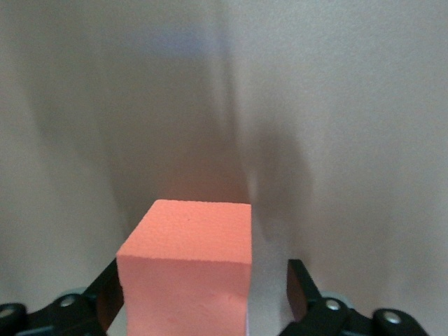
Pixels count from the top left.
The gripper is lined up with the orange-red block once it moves 0.7cm left and 2.9cm up.
